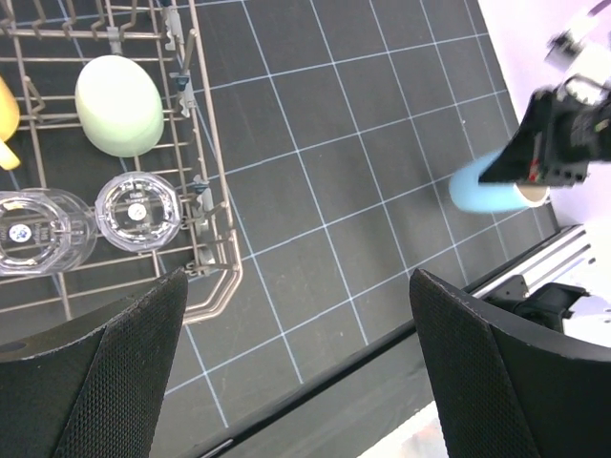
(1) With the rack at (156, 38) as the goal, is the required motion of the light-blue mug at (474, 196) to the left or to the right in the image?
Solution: Left
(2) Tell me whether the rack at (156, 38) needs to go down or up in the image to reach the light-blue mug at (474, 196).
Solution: Down
